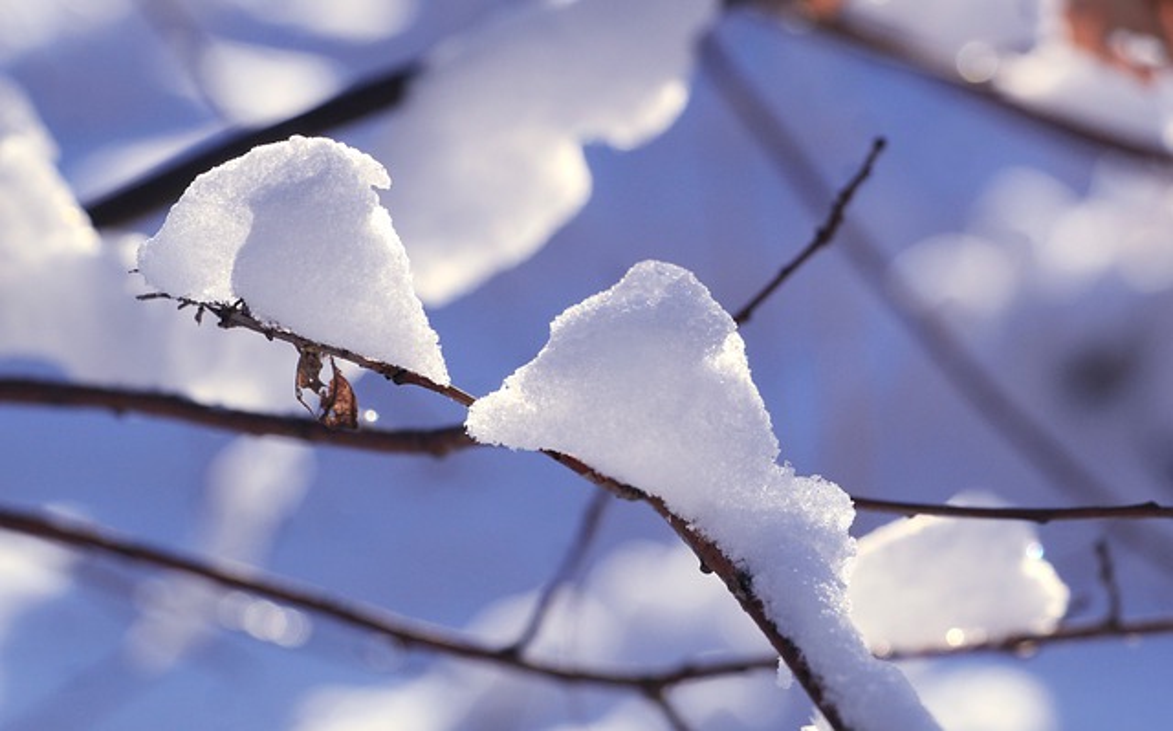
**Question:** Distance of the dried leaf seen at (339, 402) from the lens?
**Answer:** roughly 44.0 cm

